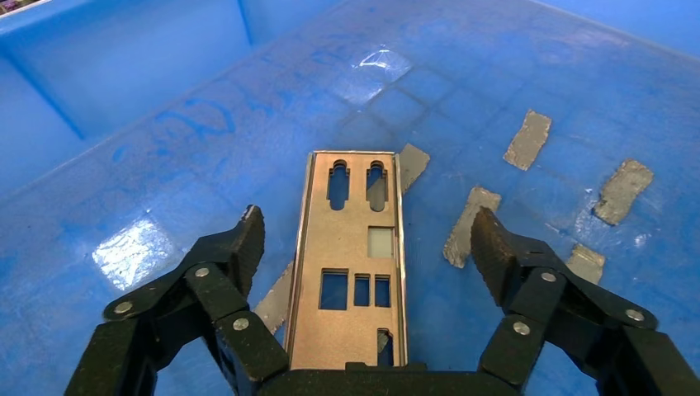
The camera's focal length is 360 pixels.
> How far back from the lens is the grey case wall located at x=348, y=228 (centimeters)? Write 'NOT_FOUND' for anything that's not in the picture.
NOT_FOUND
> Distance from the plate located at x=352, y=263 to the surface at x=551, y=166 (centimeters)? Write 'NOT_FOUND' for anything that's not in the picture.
12.1 centimeters.
